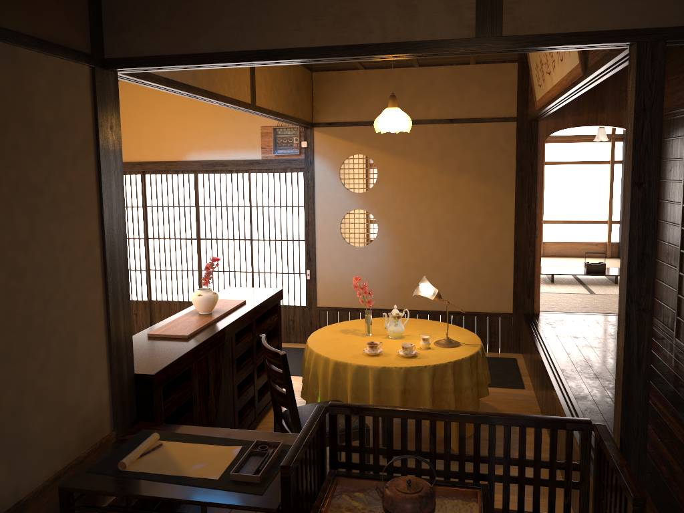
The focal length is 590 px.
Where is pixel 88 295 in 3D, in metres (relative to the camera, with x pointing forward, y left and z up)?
(2.62, 1.12, -0.25)

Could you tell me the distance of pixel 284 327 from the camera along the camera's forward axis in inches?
269

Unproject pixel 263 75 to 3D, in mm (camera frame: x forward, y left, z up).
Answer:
(4869, 645, 1350)

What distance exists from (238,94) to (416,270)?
2.99 m

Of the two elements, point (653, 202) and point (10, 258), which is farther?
point (653, 202)

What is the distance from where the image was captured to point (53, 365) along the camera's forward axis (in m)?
2.40

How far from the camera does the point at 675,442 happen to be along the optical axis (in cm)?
330

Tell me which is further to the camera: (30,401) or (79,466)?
(79,466)

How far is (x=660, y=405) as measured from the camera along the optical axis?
3.81 meters

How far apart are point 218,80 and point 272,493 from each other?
2.73 m

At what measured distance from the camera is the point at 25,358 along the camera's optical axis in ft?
7.37

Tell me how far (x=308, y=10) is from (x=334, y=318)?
4.59 m

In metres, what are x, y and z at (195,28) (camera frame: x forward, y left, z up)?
(2.60, 0.64, 0.93)

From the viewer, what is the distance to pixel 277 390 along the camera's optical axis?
348 cm

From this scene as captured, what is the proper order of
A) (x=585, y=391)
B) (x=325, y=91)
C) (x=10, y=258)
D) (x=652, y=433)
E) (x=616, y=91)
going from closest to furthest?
(x=10, y=258) → (x=652, y=433) → (x=585, y=391) → (x=616, y=91) → (x=325, y=91)

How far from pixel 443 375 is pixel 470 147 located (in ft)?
9.85

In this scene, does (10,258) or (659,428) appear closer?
(10,258)

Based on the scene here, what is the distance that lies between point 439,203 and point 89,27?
432cm

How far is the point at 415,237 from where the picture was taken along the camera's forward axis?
6.41 meters

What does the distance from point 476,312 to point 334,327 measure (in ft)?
7.02

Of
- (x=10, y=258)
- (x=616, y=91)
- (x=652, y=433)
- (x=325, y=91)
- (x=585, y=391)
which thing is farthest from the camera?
(x=325, y=91)

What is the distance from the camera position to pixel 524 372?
18.9 feet

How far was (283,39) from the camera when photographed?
2.53 metres
